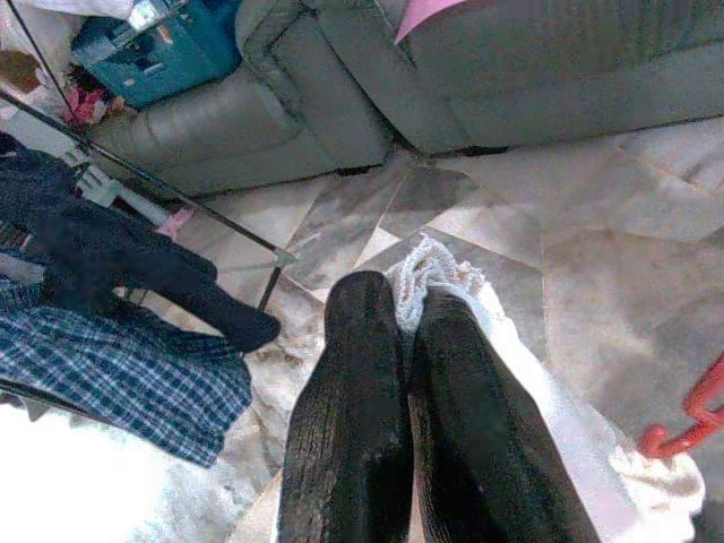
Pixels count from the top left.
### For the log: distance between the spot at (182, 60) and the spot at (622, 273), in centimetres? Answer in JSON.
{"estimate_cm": 116.4}

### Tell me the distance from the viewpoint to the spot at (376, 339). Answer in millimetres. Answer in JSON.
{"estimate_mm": 71}

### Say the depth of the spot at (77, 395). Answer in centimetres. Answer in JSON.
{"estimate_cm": 45.2}

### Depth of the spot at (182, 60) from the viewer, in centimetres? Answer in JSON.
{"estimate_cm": 120.0}

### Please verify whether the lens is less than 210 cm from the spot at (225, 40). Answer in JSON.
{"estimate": true}

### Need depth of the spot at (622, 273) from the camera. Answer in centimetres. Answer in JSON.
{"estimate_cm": 82.4}

